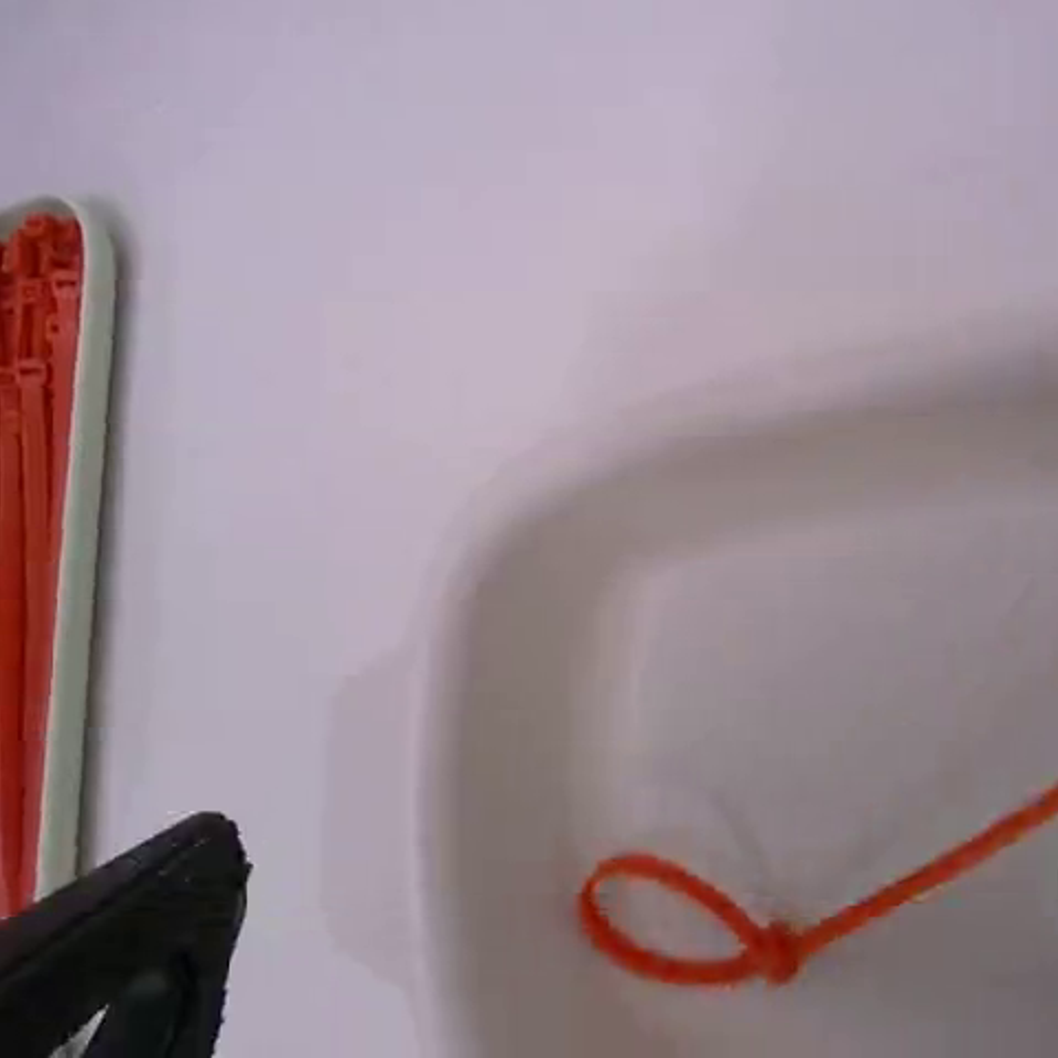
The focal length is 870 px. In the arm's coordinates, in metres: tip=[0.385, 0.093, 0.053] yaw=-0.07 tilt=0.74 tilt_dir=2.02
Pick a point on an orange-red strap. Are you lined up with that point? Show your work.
Orange-red strap: at (772, 948)
Spot straight below the gripper: (841, 781)
Error right in the picture: about -0.015 m
Error up in the picture: about -0.033 m
Picture right, in the arm's axes = (cos(yaw), sin(yaw)) = (cos(-0.07), sin(-0.07)) = (0.998, -0.070)
Picture up, in the arm's axes = (-sin(yaw), cos(yaw)) = (0.070, 0.998)
Move = error right * picture right + error up * picture up = -0.015 * (0.998, -0.070) + (-0.033) * (0.070, 0.998) = (-0.017, -0.032) m
Goal = tip + move = (0.385, 0.093) + (-0.017, -0.032) = (0.368, 0.061) m
Length of the move = sqrt((-0.017)^2 + (-0.032)^2) = 0.036 m
Lined up (within 0.02 m)? 0.036 >= 0.02, so no
